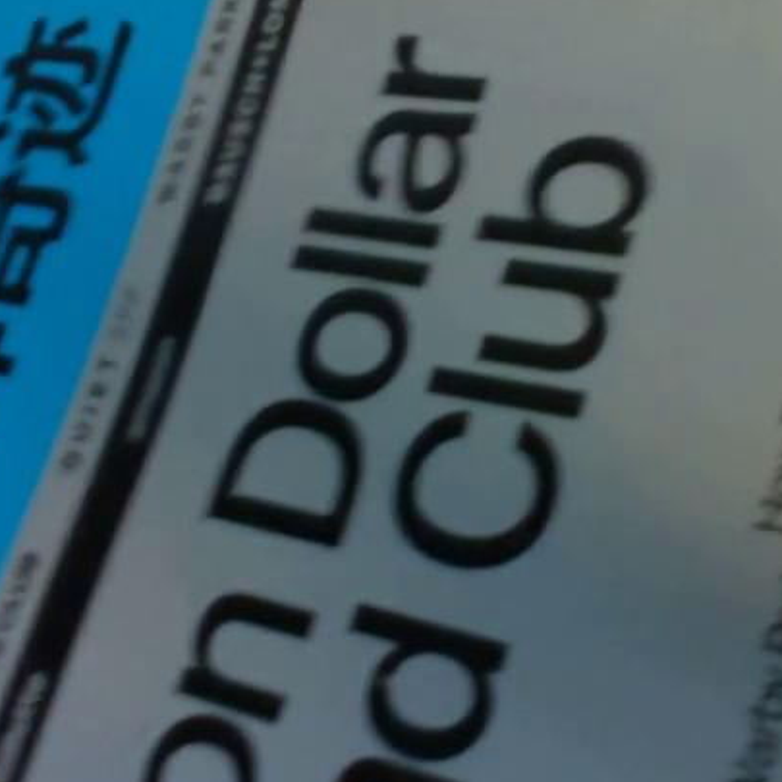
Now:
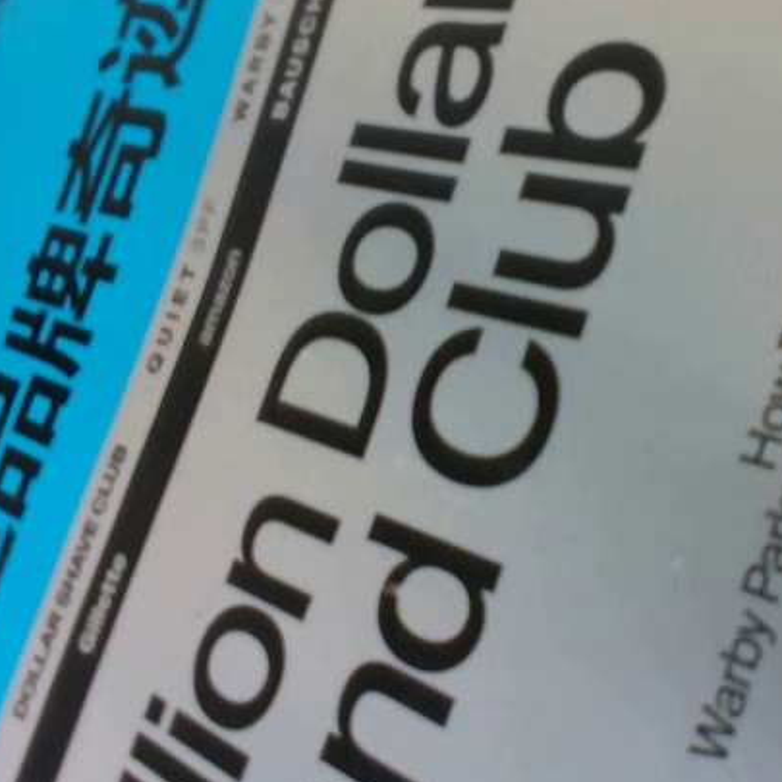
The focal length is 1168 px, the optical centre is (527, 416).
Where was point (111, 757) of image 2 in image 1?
out of view
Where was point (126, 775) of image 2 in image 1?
out of view
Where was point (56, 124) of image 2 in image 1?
out of view
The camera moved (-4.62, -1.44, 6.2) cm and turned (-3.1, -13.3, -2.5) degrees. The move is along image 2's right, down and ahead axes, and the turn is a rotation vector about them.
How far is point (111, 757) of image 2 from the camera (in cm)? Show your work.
Same point in image 1: out of view, so can't triangulate
Depth by eye ≈ 16.8 cm
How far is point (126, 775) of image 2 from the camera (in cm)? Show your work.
Same point in image 1: out of view, so can't triangulate
Depth by eye ≈ 16.6 cm
